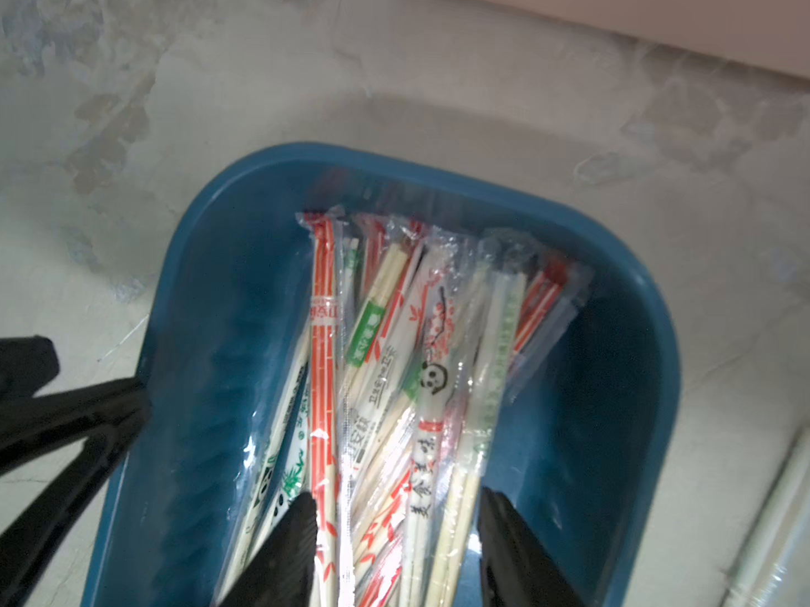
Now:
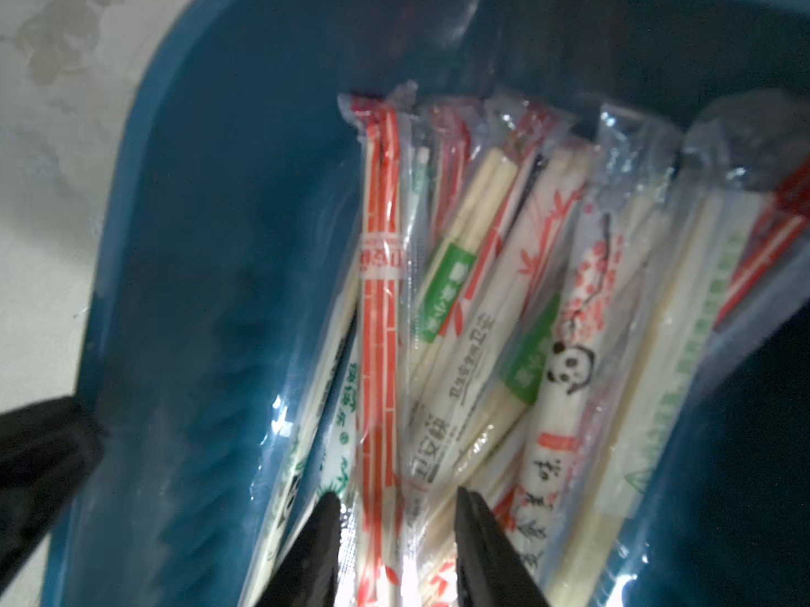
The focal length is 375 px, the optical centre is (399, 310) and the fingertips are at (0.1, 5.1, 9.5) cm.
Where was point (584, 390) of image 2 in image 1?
[442, 391]
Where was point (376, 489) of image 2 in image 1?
[321, 468]
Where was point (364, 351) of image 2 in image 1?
[313, 373]
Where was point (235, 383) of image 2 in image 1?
[224, 400]
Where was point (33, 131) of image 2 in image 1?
[74, 226]
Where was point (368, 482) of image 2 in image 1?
[316, 464]
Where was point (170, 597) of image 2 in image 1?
[170, 564]
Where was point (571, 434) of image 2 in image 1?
[438, 421]
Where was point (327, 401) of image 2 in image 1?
[292, 412]
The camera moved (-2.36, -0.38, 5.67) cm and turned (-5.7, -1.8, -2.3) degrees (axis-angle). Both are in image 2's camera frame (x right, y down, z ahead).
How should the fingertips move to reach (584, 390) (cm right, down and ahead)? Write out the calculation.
In image 1: (442, 391)
Lens distortion: small
With the camera's turn undone = (442, 391) rotated by (5.7, 1.8, 2.3) degrees = (451, 355)
Parallax in x = 451 − 584 = -133 px
Pixels from centre = 451 − 399 = 52 px
Depth = (focal length × move right − pixels from centre × move ahead) / parallax = (375 × (-2.36) − 52 × 5.67) / (-133) = (-885 − 294.84) / (-133) = -1179.84 / (-133) = 8.9 cm
Right of the camera = (x − centre x) × depth / focal length = (584 − 399) × 8.9 / 375 = 4.4 cm
Down from the camera = (y − centre y) × depth / focal length = (390 − 310) × 8.9 / 375 = 1.9 cm
From the fingertips = (right, down, depth) − fingertips = (4.4, 1.9, 8.9) − (0.1, 5.1, 9.5) = (4.3, -3.2, -0.6) cm
Is that point where the fingertips would close? no
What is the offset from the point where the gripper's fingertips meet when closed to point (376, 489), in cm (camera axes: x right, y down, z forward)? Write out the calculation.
In image 1: (321, 468)
Lens distortion: small
With the camera's turn undone = (321, 468) rotated by (5.7, 1.8, 2.3) degrees = (330, 422)
Parallax in y = 422 − 489 = -67 px
Pixels from centre = 422 − 310 = 112 px
Depth = (focal length × move down − pixels from centre × move ahead) / parallax = (375 × (-0.38) − 112 × 5.67) / (-67) = (-142.5 − 635.04) / (-67) = -777.54 / (-67) = 11.6 cm
Right of the camera ≈ -0.7 cm
Down from the camera ≈ 5.2 cm
From the fingertips = (right, down, depth) − fingertips = (-0.7, 5.2, 11.6) − (0.1, 5.1, 9.5) = (-0.8, 0.1, 2.1) cm
Is that point where the fingertips would close? no
